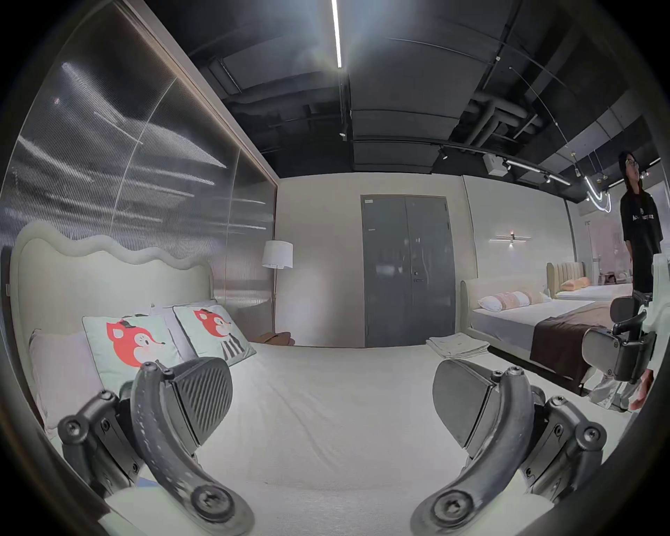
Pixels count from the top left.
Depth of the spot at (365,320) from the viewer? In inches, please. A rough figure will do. 110 inches.
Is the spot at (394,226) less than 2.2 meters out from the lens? No.
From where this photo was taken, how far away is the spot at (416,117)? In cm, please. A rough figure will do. 172 centimeters.
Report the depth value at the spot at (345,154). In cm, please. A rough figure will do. 306 centimeters.
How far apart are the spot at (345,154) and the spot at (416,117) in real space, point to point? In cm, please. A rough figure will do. 155 centimeters.
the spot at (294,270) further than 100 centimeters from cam Yes.
